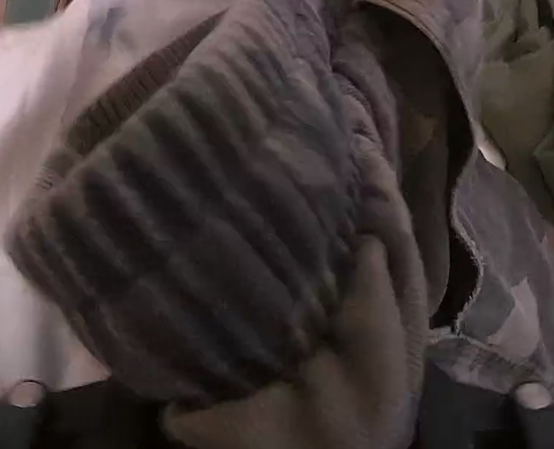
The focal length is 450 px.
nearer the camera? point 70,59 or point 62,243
point 62,243
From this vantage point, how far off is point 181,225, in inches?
roughly 2.5 inches
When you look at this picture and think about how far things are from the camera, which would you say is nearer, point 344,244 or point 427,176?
point 344,244
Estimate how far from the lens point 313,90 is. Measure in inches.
roughly 3.0 inches
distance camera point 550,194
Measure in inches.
roughly 9.1 inches
